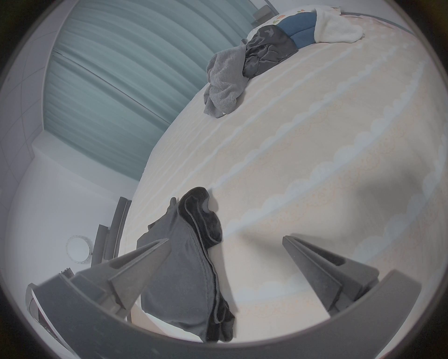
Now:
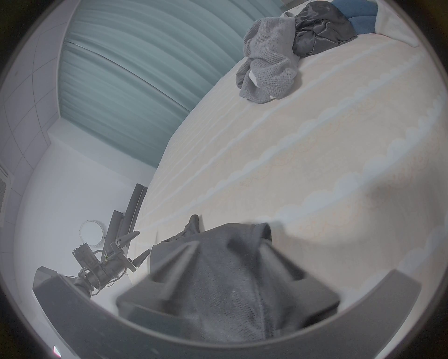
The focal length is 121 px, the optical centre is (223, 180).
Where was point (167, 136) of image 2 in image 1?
[149, 148]
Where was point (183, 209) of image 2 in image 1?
[166, 199]
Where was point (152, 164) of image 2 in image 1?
[134, 177]
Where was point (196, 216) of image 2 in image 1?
[174, 198]
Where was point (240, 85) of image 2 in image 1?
[205, 104]
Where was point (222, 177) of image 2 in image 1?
[191, 170]
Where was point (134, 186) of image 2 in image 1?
[117, 199]
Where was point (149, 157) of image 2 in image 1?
[131, 170]
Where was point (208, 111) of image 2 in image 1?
[185, 124]
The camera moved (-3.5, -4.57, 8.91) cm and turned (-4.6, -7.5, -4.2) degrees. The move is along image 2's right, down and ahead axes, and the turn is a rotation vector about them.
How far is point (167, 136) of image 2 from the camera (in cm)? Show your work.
In image 1: (149, 148)
Lens distortion: too large to triangulate
Depth by eye: about 170.7 cm
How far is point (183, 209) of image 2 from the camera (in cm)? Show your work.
In image 1: (166, 199)
Lens distortion: small
Without the rotation = (166, 199) rotated by (4.6, 7.5, 4.2) degrees = (184, 185)
Disparity in y = 185 - 209 = -24 px
Pixels from centre = 185 - 180 = 5 px
Depth = (focal length * move down - pixels from centre * move ahead) / disparity = (121 * (-4.57) - 5 * 8.91) / (-24) = (-552.97 - 44.55) / (-24) = -597.52 / (-24) = 24.9 cm
